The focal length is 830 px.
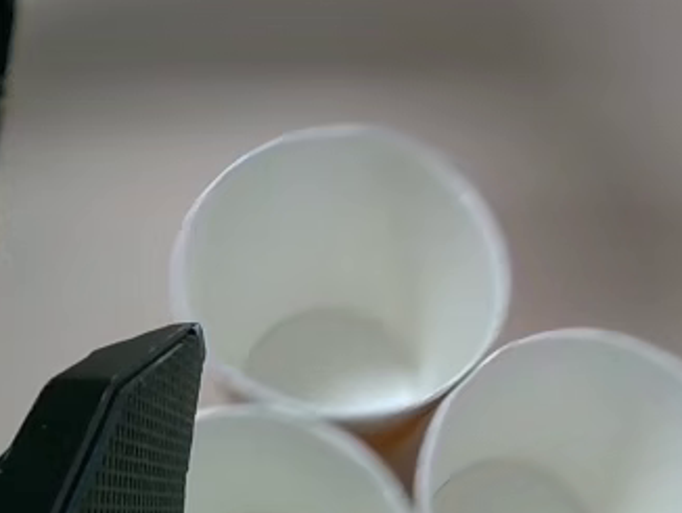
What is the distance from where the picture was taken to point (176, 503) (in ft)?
0.29

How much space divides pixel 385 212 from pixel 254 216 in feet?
0.12

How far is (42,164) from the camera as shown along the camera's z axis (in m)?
0.28

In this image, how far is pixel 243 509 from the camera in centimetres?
22.6

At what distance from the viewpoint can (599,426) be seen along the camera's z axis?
0.20 metres

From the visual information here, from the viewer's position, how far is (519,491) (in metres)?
0.24

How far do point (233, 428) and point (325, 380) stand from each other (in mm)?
77

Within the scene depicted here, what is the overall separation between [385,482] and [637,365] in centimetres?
6.2

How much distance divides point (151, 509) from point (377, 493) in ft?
0.31

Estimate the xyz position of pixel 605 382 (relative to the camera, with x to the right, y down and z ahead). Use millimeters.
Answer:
(61, 29, 189)

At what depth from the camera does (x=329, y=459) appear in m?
0.18

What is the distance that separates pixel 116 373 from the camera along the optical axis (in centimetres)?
8.0

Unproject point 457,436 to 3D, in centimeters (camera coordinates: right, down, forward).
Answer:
(2.9, 4.4, 20.2)

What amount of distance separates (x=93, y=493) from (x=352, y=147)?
0.15 m

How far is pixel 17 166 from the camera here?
0.28m

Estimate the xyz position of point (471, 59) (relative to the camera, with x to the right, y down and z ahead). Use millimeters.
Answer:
(50, -74, 311)

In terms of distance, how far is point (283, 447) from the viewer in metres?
0.18

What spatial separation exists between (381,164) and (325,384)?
0.08 m
